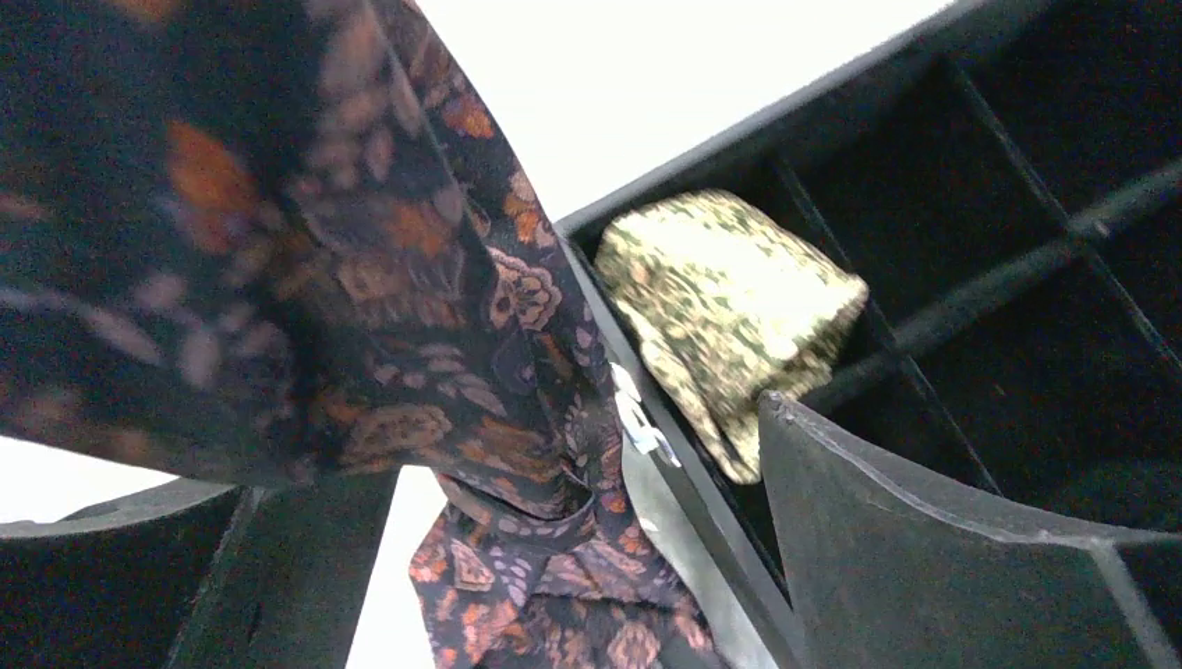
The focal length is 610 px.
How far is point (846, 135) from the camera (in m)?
0.242
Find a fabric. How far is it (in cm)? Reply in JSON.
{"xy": [703, 268], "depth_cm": 17.7}
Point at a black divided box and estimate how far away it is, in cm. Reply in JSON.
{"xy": [970, 166], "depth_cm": 22.3}
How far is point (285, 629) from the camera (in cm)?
9.4
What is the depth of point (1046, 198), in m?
0.205
